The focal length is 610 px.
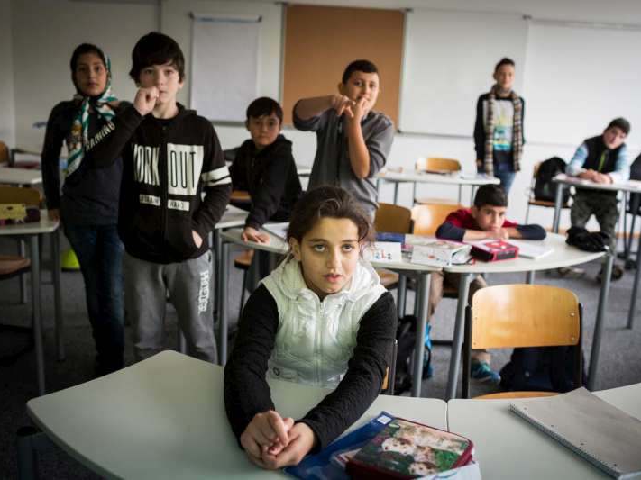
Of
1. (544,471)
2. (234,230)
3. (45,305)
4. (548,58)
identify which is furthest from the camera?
(548,58)

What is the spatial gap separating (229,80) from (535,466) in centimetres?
570

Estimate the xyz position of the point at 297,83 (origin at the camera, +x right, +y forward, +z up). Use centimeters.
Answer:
(-23, 621, 160)

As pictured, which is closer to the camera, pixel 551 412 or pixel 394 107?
pixel 551 412

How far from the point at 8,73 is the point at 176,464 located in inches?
248

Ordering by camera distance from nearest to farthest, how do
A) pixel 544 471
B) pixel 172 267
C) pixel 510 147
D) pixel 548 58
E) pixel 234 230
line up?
pixel 544 471, pixel 172 267, pixel 234 230, pixel 510 147, pixel 548 58

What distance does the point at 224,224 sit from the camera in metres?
2.80

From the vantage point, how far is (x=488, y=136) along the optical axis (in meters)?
5.03

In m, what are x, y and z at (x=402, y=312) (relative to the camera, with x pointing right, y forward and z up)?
(0.43, 3.16, -0.37)

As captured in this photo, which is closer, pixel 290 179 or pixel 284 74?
pixel 290 179

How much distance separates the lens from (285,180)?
2.67 m

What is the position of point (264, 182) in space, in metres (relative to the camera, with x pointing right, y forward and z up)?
(-0.24, 2.58, 0.24)

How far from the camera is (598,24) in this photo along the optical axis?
608cm

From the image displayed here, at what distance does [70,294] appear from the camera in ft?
12.7

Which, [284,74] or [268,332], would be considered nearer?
[268,332]

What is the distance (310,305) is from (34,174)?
10.8ft

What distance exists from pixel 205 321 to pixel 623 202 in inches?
218

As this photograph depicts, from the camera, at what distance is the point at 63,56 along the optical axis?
623 centimetres

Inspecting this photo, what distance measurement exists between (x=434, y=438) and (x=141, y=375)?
25.4 inches

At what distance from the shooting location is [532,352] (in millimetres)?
2339

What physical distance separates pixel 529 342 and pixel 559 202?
130 inches

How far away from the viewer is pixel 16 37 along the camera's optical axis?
6.18m

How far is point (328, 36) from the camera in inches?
240
